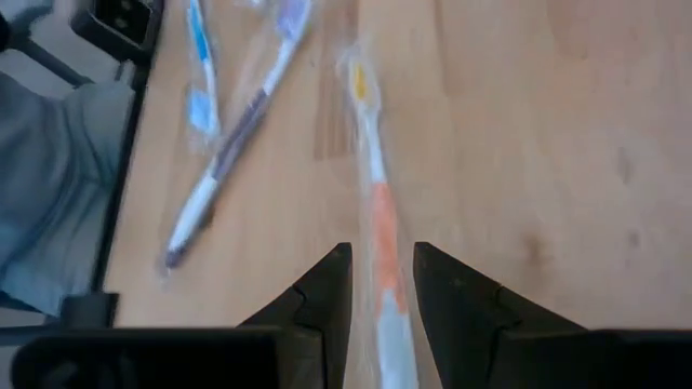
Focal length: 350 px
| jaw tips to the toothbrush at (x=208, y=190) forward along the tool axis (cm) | 10.0 |
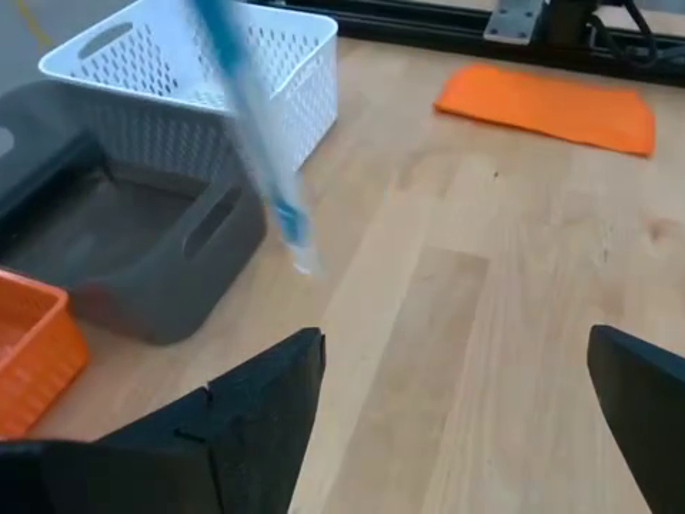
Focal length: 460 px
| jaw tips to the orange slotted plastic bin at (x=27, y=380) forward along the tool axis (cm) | 10.5 |
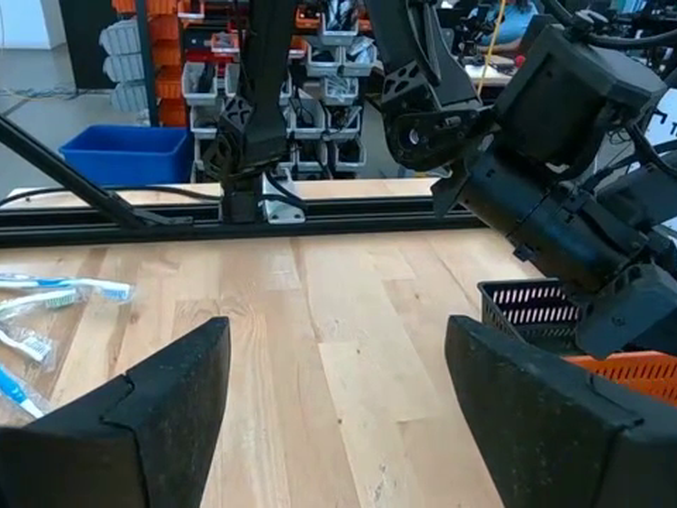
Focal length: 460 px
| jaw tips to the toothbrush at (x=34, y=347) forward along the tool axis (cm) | 27.3 |
